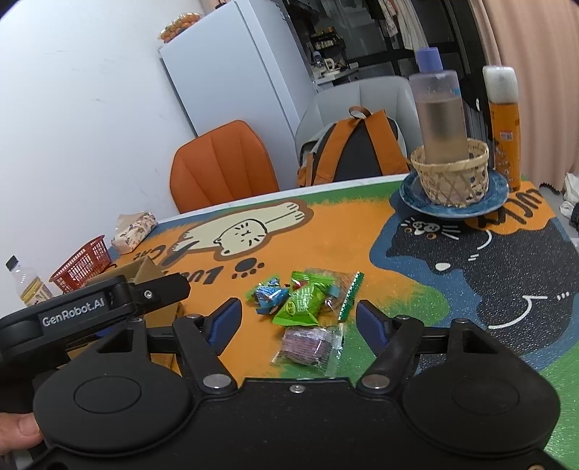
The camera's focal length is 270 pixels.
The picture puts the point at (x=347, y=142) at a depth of seventy-four centimetres.
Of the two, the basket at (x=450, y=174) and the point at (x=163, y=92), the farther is the point at (x=163, y=92).
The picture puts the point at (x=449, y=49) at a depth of two hundred five centimetres.
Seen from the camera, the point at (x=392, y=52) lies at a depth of two hundred thirty-five centimetres.
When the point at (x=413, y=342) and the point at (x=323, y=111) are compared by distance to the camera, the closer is the point at (x=413, y=342).
